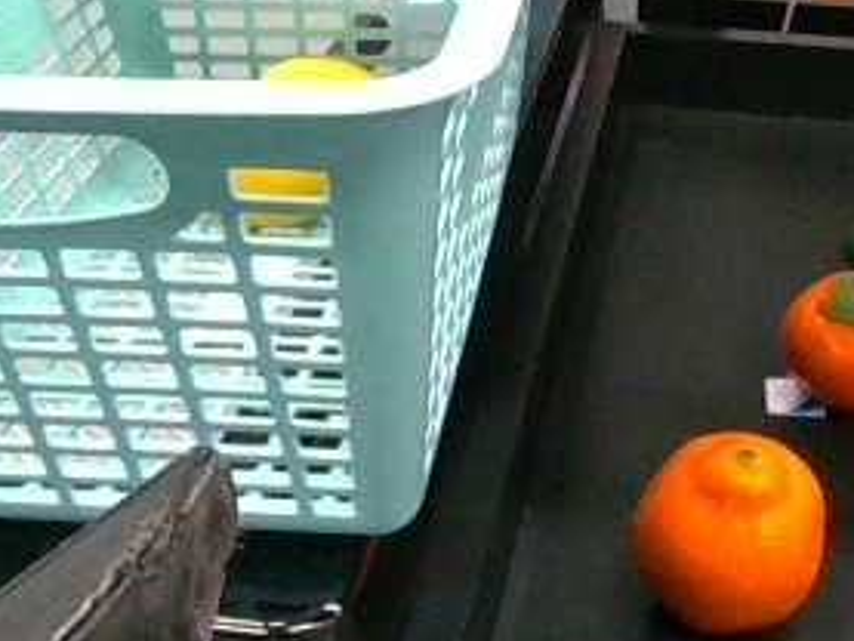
(1) Set the gripper width for the orange @ <729, 534>: how wide is it? In meters, please. Tell me briefly.
Solution: 0.089 m wide.
(2) Estimate depth: the orange @ <729, 534>. In meters, please. Tell me briefly.
Solution: The camera is 0.533 m from the orange @ <729, 534>.
